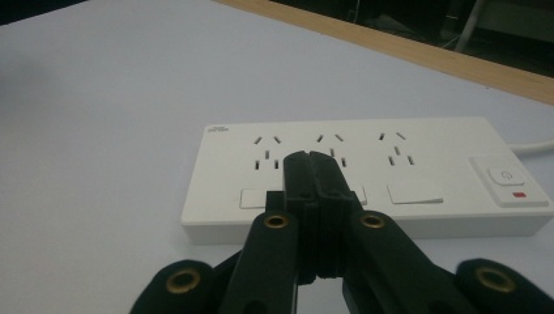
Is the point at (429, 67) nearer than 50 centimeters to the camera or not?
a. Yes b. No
a
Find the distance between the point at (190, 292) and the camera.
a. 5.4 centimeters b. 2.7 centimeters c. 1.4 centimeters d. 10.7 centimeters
a
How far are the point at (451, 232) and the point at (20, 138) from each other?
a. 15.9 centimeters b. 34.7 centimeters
b
